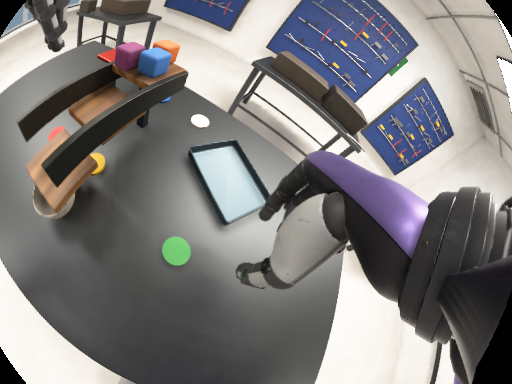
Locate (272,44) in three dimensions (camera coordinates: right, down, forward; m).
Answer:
(0.295, -2.641, 2.463)

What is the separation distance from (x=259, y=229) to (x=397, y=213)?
1.327 ft

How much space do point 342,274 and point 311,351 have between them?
1.53m

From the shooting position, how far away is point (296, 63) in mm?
1258

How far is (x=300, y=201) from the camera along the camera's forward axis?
260 millimetres

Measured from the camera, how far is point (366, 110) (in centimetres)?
286.4

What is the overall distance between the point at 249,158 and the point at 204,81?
6.569 feet

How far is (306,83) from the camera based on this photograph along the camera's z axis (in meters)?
1.36

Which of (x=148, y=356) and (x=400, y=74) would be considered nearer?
(x=148, y=356)

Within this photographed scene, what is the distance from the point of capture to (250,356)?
0.29 meters

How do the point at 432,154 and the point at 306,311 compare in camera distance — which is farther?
the point at 432,154

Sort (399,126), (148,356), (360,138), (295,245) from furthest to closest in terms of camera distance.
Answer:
(360,138) → (399,126) → (148,356) → (295,245)

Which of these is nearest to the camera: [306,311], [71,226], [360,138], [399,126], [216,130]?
[71,226]

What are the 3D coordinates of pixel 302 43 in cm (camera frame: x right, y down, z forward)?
(80.2, -256.0, 229.5)

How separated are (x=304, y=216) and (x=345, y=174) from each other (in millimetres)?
45

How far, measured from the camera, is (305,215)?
12.9 cm

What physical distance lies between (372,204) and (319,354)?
55.3cm

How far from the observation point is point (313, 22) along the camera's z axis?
6.355 ft

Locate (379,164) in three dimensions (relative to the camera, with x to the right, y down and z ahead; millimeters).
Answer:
(2938, -654, 3561)

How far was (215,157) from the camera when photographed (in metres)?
0.49

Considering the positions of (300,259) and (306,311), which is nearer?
(300,259)

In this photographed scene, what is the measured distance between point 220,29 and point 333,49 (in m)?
2.22

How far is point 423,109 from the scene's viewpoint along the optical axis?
84.04 inches
